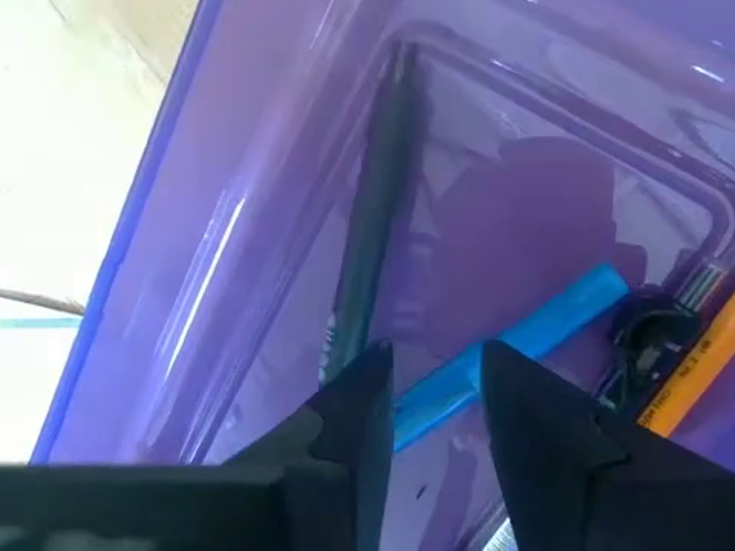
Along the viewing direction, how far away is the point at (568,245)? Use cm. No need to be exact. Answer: Roughly 12 cm
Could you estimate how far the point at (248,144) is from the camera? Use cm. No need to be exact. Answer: Roughly 14 cm
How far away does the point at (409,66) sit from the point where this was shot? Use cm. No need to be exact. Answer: Roughly 12 cm
